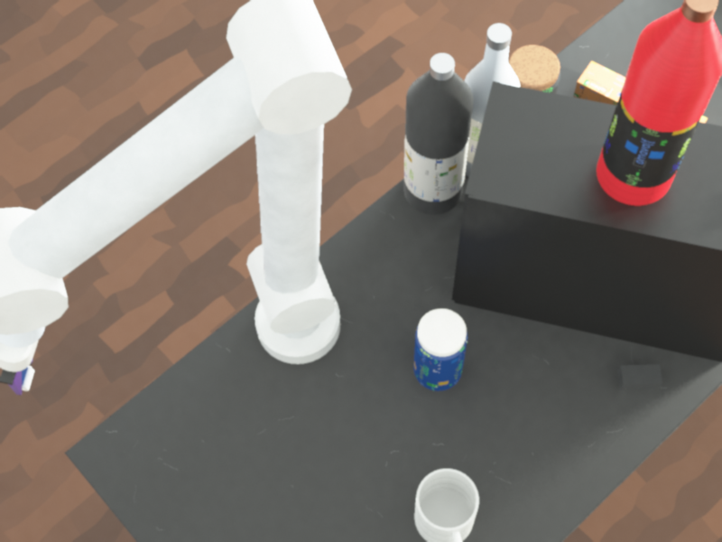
### From the camera, how far is the bottle seen at (x=661, y=103)?
3.6 feet

### How far are the bottle seen at (x=661, y=103) and the jar seen at (x=439, y=350) from each other?
1.4 feet

### For my depth test, please say which of point (x=312, y=181) and the jar seen at (x=439, y=350) is the farther object.
The jar seen at (x=439, y=350)

### Estimate how far from the lens point (x=204, y=527) is.
4.7 feet

### Figure out whether point (x=573, y=415) or point (x=376, y=28) is nearer the camera.
Point (x=573, y=415)

### For this image, is point (x=406, y=149) less than 10 feet away from the camera?
Yep

